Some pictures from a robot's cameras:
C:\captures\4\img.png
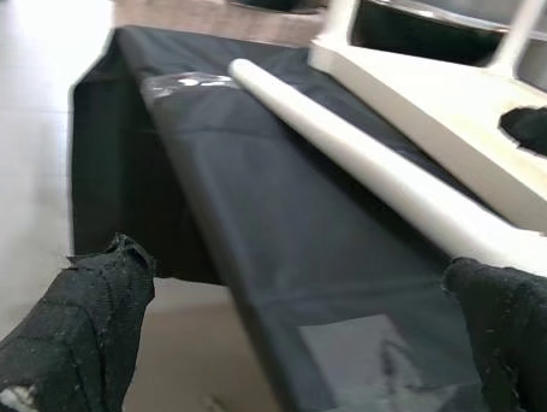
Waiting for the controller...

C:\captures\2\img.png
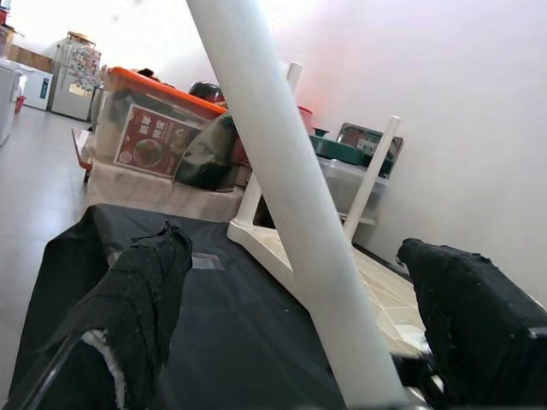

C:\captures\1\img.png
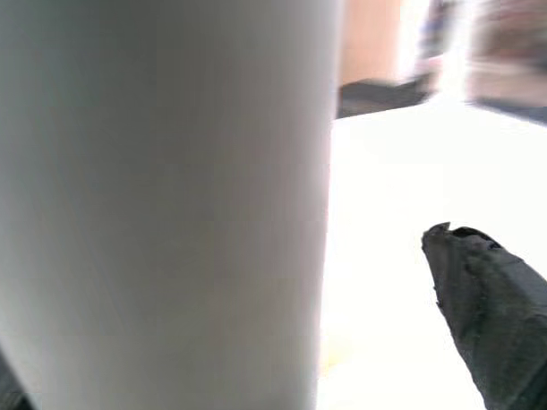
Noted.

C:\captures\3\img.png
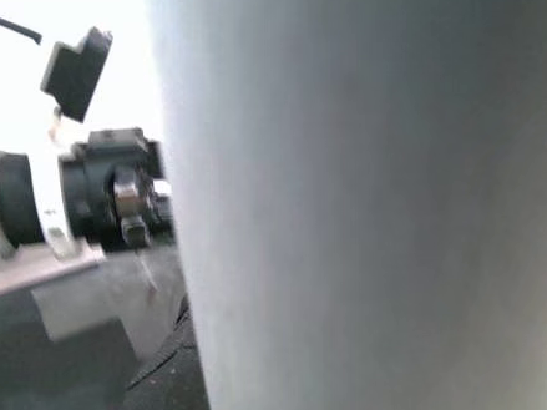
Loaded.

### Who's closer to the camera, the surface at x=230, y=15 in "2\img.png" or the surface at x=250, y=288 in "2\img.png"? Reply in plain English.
Checking the surface at x=230, y=15 in "2\img.png" against the surface at x=250, y=288 in "2\img.png", the one with less depth is the surface at x=230, y=15 in "2\img.png".

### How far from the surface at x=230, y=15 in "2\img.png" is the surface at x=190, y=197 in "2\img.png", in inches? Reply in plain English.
The distance from the surface at x=190, y=197 in "2\img.png" to the surface at x=230, y=15 in "2\img.png" is 40.6 inches.

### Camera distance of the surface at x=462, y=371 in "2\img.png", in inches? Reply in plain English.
Relative to the camera, the surface at x=462, y=371 in "2\img.png" sits at a depth of 2.9 inches.

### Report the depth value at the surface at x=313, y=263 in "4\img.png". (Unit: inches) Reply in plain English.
The range from the camera to the surface at x=313, y=263 in "4\img.png" is 12.1 inches.

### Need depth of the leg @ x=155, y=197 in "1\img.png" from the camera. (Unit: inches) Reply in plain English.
Looking through the camera, the leg @ x=155, y=197 in "1\img.png" is about 1.8 inches away.

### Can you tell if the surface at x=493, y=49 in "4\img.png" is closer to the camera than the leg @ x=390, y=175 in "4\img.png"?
Nope

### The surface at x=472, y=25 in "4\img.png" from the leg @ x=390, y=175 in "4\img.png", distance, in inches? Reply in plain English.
In the real scene, the surface at x=472, y=25 in "4\img.png" and the leg @ x=390, y=175 in "4\img.png" are separated by 24.9 inches, point to point.

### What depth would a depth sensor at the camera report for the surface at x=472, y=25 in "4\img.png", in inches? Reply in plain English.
The estimated depth of the surface at x=472, y=25 in "4\img.png" from the camera is 33.9 inches.

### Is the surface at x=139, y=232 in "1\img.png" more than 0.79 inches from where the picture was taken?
Yep

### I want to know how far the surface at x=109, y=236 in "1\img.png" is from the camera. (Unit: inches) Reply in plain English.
The surface at x=109, y=236 in "1\img.png" lies at roughly 1.8 inches from the camera.

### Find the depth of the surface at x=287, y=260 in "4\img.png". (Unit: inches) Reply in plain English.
From where the picture was taken, the surface at x=287, y=260 in "4\img.png" is about 11.9 inches away.

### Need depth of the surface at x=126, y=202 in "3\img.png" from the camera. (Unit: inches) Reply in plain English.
The surface at x=126, y=202 in "3\img.png" is at a depth of 9.4 inches.

